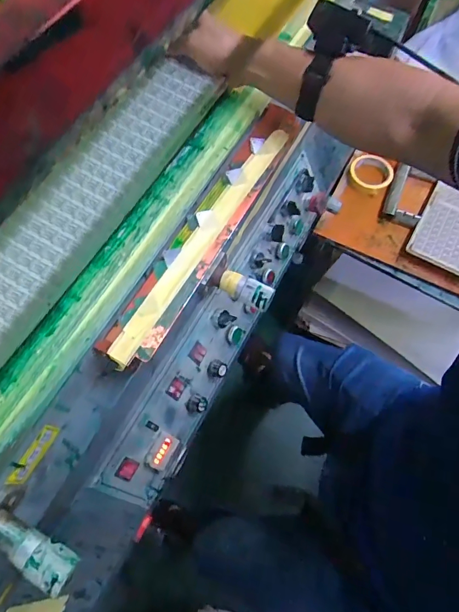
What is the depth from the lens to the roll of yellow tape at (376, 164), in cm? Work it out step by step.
Opposite edges: (348, 174), (394, 174)
True size across the view: about 9.6 cm
Size in pixels = 394 - 348 = 46 px
Focal length: about 390 px
Distance = focal length * true size / size in pixels = 390 * 9.6 / 46 = 81.4 cm
